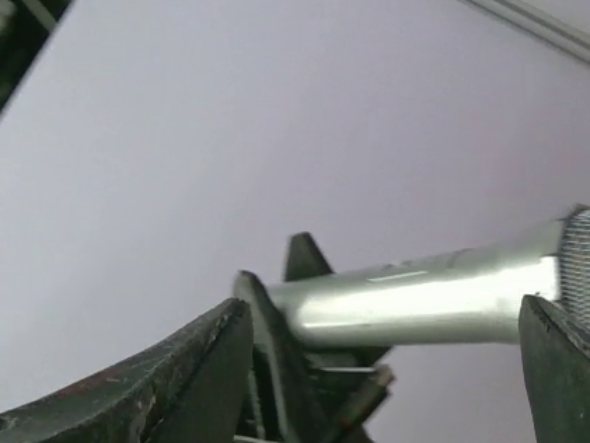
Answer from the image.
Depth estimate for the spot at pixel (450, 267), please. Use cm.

Roughly 20.6 cm.

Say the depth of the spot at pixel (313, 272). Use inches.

Roughly 11.7 in.

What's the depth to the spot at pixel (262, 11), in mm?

Roughly 889 mm.

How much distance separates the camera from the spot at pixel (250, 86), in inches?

Roughly 34.3 in.

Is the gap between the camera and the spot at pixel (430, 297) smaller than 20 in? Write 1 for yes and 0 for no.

1

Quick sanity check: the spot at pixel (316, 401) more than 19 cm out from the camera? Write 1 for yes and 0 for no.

1

